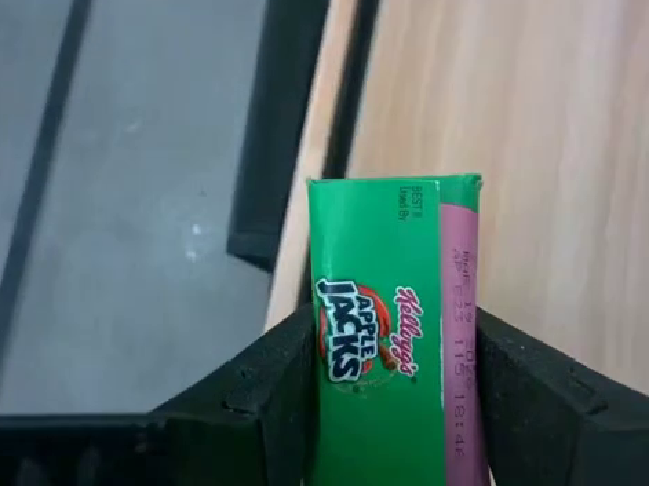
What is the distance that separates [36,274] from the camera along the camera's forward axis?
4.228 ft

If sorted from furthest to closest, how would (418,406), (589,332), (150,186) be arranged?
(150,186) → (589,332) → (418,406)

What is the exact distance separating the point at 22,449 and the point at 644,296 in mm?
243

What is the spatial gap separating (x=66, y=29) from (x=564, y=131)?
158.3cm

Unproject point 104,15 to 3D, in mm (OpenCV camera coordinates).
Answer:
(-656, -678, 1359)

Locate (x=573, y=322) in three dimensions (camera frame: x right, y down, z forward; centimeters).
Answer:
(12.0, 3.9, 20.8)

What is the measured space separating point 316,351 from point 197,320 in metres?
1.15

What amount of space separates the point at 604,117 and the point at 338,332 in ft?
0.69

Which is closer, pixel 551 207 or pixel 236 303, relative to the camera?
pixel 551 207

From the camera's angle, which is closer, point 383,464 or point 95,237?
point 383,464

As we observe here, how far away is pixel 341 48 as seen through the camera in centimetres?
28.6

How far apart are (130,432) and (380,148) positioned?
0.718 feet

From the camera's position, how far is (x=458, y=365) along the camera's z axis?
0.08 m

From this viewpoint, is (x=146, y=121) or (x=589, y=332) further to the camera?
(x=146, y=121)

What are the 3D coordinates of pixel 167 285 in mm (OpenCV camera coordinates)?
(-413, 113, 1200)

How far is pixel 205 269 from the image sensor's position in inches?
46.68

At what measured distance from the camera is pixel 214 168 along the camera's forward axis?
3.997 feet

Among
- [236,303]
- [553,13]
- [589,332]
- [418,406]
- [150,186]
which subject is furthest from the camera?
[150,186]

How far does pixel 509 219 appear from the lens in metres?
0.22

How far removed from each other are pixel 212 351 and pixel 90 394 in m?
0.36

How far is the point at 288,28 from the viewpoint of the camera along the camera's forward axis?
0.68 m

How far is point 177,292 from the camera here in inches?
46.96

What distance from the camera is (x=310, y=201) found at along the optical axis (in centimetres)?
8.9
